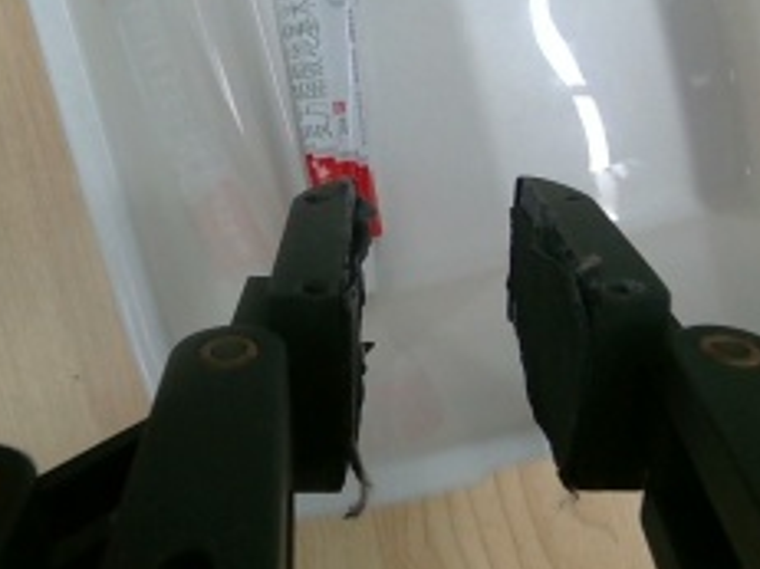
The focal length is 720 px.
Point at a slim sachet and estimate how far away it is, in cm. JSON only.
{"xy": [324, 37], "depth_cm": 24.2}
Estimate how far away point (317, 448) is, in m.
0.081
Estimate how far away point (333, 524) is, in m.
0.262
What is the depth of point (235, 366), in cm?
6.9
